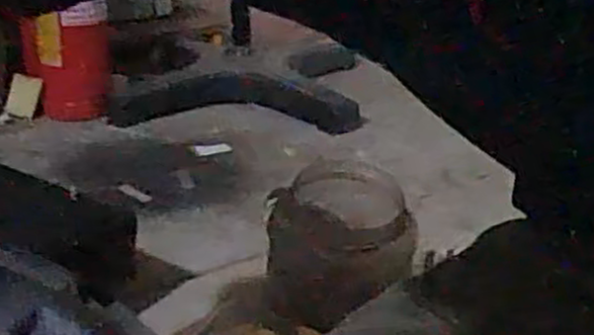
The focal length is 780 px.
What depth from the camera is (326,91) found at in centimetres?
146.4

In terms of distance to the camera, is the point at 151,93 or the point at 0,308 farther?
the point at 151,93

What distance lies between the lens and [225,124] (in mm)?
1413

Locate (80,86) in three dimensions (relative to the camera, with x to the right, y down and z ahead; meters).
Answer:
(-0.405, -0.152, 1.458)

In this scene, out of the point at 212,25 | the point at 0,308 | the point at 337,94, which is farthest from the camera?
the point at 212,25

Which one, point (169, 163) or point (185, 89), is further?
point (185, 89)

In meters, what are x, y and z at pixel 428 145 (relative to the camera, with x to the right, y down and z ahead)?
(0.222, -0.037, 1.330)

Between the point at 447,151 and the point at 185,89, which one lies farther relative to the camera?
the point at 185,89

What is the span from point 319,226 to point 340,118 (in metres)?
0.691

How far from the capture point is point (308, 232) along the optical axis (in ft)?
2.441

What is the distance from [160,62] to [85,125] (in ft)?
1.064

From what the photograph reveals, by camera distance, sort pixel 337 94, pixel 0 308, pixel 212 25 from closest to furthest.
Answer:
pixel 0 308, pixel 337 94, pixel 212 25

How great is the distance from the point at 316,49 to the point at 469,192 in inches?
18.88

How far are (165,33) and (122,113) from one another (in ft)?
1.368

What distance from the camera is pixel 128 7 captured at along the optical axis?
1.815 m

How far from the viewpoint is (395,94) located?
1.434 m

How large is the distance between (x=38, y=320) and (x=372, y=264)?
22.10 inches

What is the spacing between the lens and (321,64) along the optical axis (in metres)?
1.544

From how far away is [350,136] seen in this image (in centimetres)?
139.0

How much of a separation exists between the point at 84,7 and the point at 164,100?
9.15 inches

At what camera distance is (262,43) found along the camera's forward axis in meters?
1.560

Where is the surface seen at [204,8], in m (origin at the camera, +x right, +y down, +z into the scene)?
(-0.229, -0.393, 1.930)

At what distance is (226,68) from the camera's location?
154.0cm
